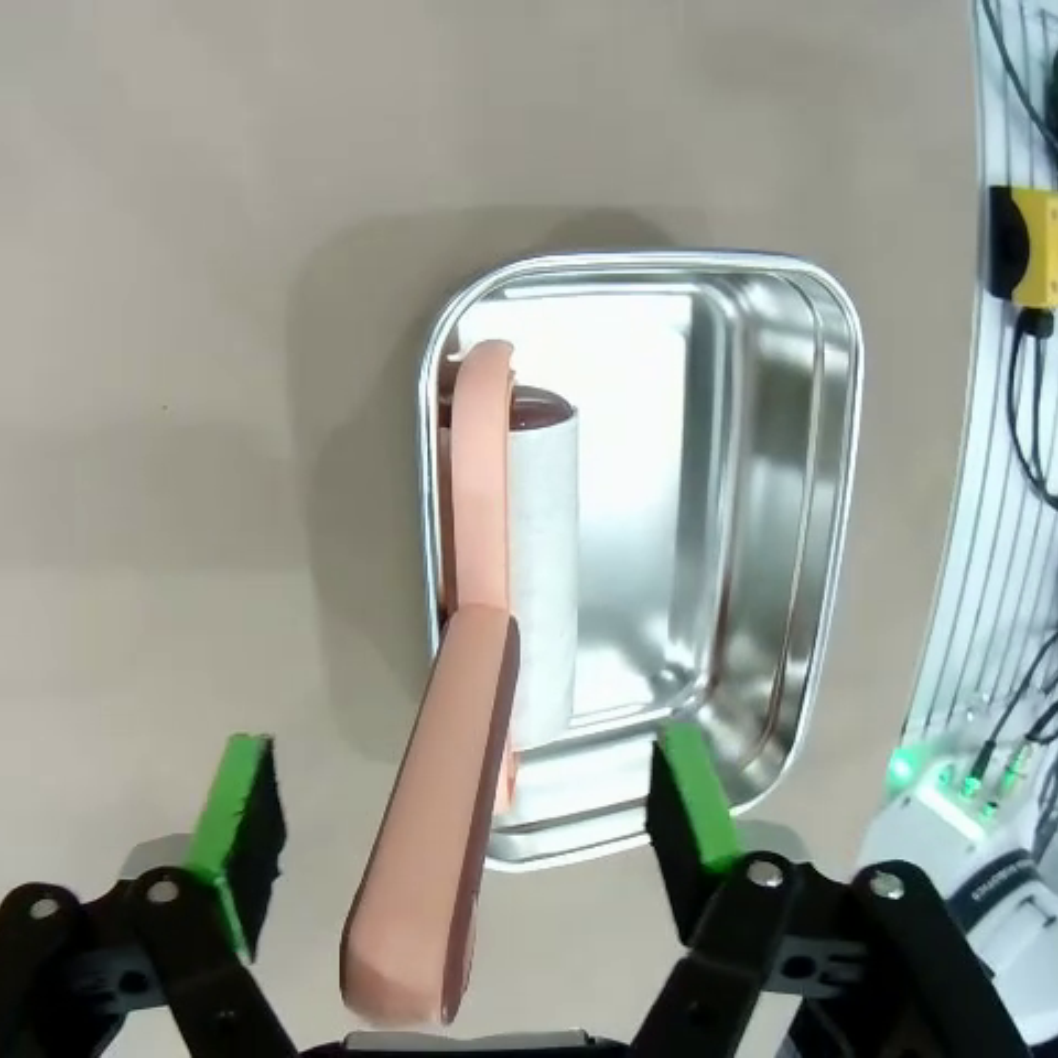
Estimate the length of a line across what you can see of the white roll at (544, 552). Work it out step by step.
Actual span ~ 10.3 cm
Edges: (544, 391), (544, 743)
Apparent span = 743 - 391 = 352 px
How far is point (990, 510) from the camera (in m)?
0.513
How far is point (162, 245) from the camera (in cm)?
20.1
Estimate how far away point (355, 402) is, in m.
0.231
